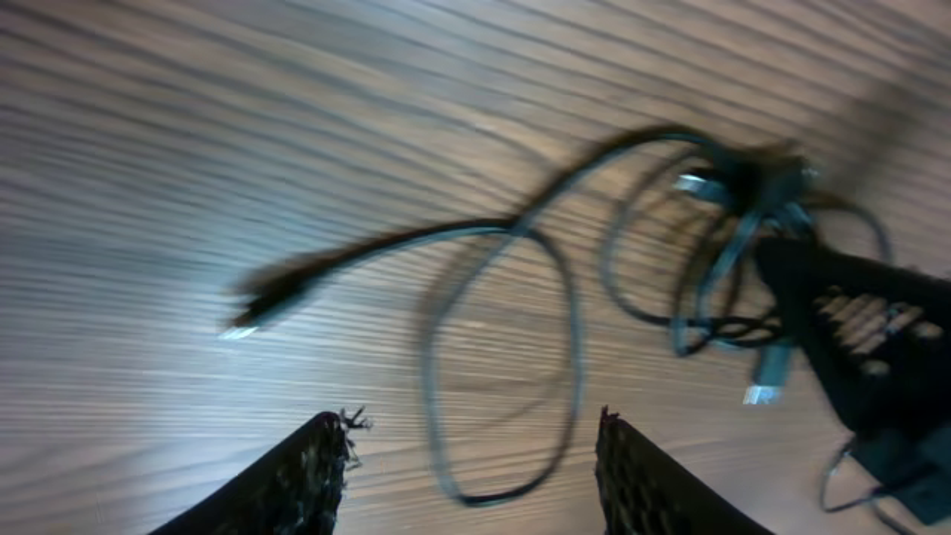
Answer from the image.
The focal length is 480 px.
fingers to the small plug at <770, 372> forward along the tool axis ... 11.3 cm.
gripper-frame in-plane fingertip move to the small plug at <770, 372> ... Right: 14.0 cm, down: 7.3 cm.
